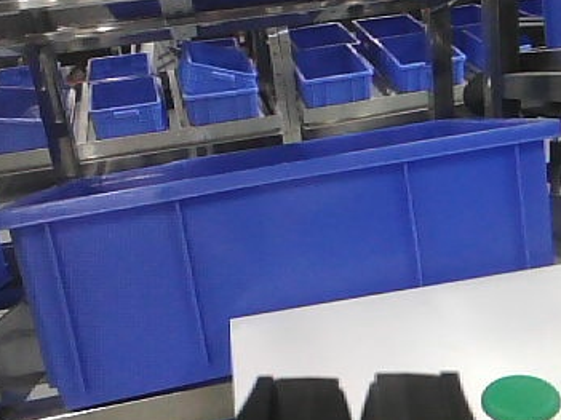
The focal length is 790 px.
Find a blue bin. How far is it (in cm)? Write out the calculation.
Position in the image: (141, 262)
Endpoints: (31, 304), (547, 194)
Span in pixels = √((547 − 31)² + (304 − 194)²) = 528 px
Real span ≈ 43.9 cm
Depth = focal length × real span / span in pixels = 790 × 43.9 / 528 = 65.7 cm
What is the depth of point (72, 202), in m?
0.602
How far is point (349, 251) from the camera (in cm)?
66.3
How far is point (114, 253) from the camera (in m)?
0.621
